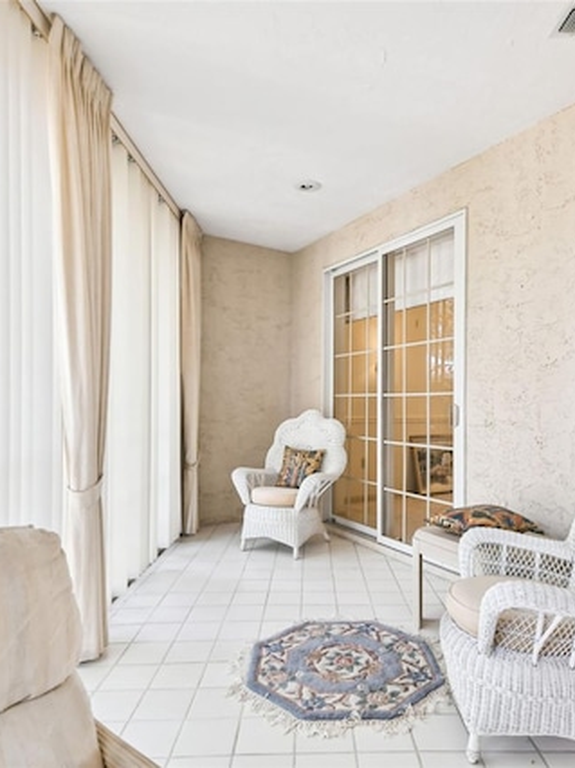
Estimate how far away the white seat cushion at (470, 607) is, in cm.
176.0
